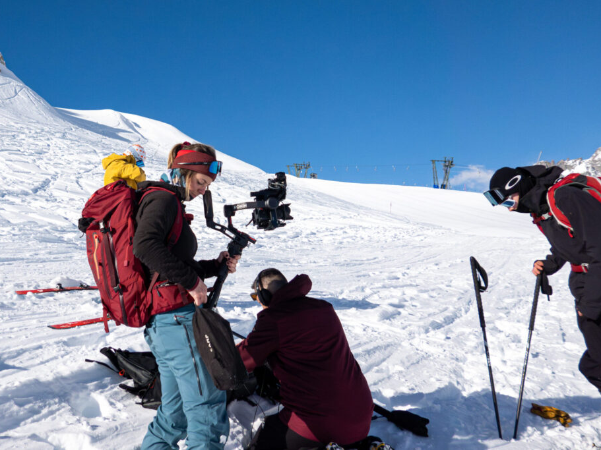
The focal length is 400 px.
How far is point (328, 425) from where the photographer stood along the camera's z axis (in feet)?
8.29

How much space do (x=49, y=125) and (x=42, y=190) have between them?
18.2 meters

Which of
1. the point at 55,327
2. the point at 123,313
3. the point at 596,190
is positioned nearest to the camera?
the point at 123,313

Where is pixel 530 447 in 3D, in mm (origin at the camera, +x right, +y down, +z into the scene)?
(1782, 1728, 3152)

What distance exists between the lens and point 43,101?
3800 cm

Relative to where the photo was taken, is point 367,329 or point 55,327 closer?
point 55,327

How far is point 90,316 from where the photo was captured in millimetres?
5046

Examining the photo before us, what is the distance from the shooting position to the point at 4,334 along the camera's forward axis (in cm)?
421

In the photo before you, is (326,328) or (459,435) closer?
(326,328)

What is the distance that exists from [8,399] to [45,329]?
5.60 feet

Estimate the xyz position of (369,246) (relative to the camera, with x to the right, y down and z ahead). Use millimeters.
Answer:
(2524, 805, 14796)

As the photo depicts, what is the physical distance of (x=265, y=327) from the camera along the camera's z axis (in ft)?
8.33

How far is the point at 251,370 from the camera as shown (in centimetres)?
257

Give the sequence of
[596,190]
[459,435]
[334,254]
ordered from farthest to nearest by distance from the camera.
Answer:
[334,254]
[459,435]
[596,190]

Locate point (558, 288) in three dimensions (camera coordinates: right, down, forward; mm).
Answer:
(5619, 1397, 8896)

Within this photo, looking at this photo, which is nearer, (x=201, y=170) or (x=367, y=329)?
(x=201, y=170)

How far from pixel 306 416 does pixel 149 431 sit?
965 millimetres

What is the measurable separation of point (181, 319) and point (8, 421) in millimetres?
1675

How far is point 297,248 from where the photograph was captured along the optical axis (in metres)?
13.5

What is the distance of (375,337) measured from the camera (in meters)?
5.41

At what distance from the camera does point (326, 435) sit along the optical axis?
2.54 meters

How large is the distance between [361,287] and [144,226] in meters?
6.81

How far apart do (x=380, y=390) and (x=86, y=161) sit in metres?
21.6
